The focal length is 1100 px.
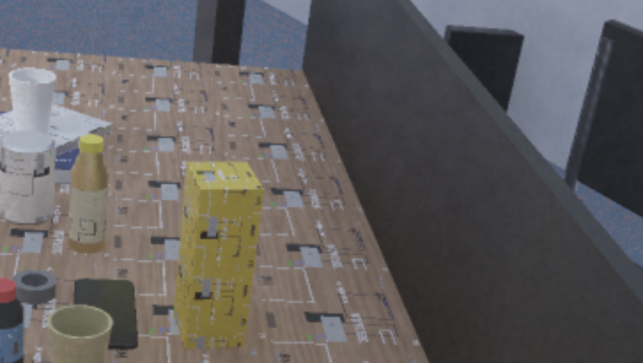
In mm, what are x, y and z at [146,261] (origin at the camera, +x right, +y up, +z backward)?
(-227, -102, -1407)

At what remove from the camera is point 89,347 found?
1.074m

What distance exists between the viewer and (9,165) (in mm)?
1418

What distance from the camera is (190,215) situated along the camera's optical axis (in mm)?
1197

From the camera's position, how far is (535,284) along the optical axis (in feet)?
3.246

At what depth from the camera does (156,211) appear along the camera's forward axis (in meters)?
1.547

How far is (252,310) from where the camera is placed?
132.9 cm

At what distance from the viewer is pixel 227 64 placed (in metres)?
2.237

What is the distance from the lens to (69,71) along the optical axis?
2.048 metres

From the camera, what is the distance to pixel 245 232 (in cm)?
118.8
